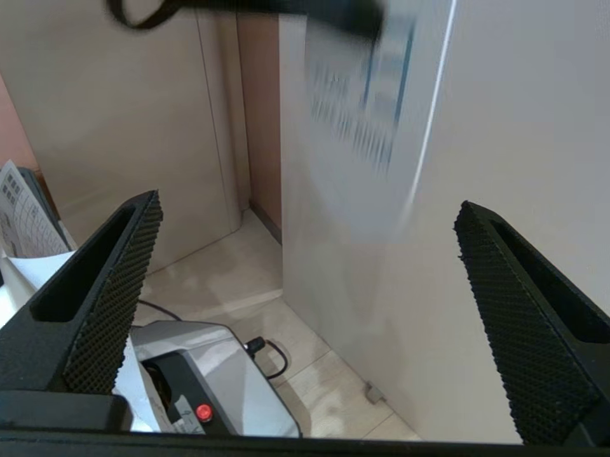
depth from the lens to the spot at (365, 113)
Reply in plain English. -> It's about 48.8 cm away.
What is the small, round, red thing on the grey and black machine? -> It looks like a red button or knob.
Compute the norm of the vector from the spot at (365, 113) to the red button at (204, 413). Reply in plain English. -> Somewhere around 52.4 cm.
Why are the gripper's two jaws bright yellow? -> They aren't yellow; they're black.
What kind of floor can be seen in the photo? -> It is a light beige tiled floor indoors.
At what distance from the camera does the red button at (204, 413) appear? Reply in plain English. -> It's about 65.5 cm away.
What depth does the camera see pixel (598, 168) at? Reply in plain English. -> Somewhere near 32.6 cm.
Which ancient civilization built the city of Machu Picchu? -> The Inca civilization built Machu Picchu.
